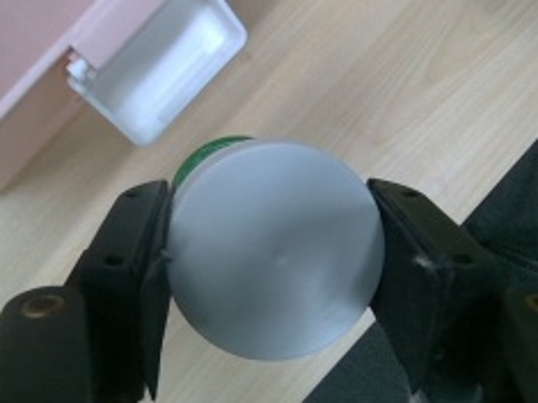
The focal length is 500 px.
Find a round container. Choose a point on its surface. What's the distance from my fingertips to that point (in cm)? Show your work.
Where the fingertips would meet: at (262, 221), depth ≈ 11.4 cm
Round container: at (275, 246), depth ≈ 9.0 cm
Ahead = object depth - fingertip depth = 9.0 - 11.4 = -2.4 cm
Right of the fingertips ≈ 0.0 cm
Down from the fingertips ≈ 0.3 cm
Total distance = √(ahead² + right² + down²) = √((-2.4)² + 0.0² + 0.3²) = 2.4 cm
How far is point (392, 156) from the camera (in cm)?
26.8
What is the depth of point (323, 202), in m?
0.091
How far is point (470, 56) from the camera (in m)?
0.268
